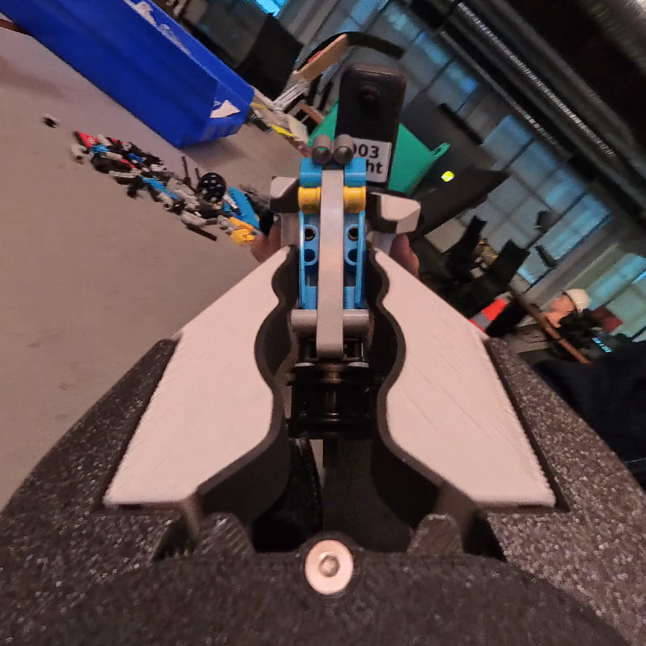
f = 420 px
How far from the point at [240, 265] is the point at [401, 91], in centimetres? About 21.7 cm.
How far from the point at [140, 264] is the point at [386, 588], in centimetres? About 30.0 cm.
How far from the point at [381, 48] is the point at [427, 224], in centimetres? About 88.7 cm.
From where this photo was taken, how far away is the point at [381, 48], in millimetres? About 1506 mm.
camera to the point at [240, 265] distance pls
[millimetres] About 413 mm.
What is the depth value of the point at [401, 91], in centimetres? About 27.4 cm.
